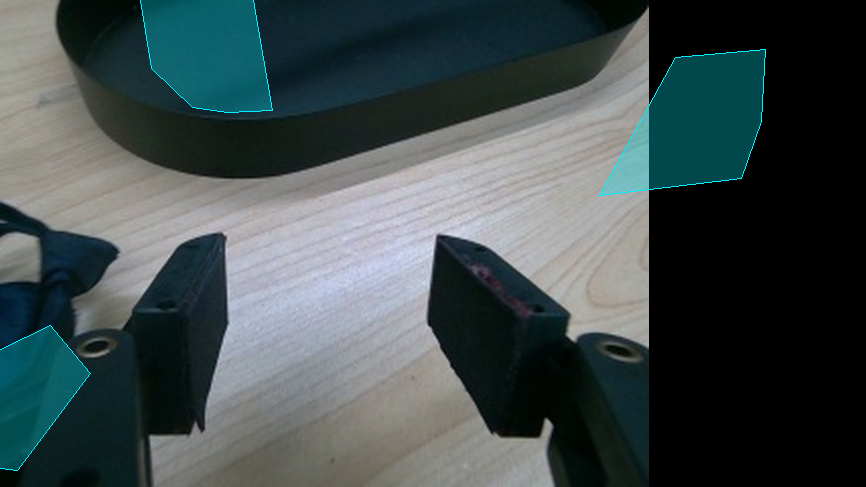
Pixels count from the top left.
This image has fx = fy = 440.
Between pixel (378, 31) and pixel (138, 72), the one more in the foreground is pixel (138, 72).
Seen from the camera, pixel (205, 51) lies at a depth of 21.4 centimeters.
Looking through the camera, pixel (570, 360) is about 7.1 centimeters away.
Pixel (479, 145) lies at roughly 20.0 centimeters from the camera.
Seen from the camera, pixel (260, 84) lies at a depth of 20.5 centimeters.
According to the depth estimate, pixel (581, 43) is 20.0 centimeters from the camera.
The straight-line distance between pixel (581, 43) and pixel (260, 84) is 14.2 centimeters.
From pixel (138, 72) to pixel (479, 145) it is 16.0 centimeters.
